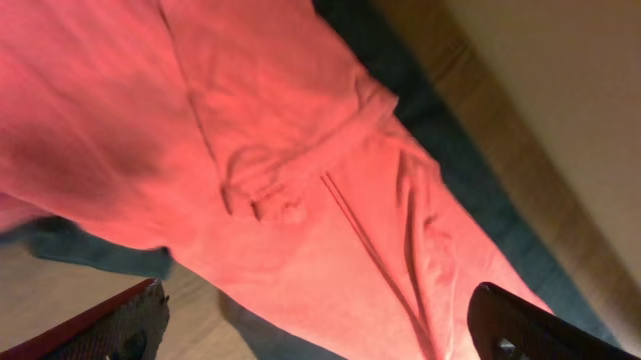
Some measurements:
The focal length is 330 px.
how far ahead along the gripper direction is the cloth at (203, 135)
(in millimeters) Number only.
143
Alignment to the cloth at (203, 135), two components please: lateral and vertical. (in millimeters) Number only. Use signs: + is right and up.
-79, 6
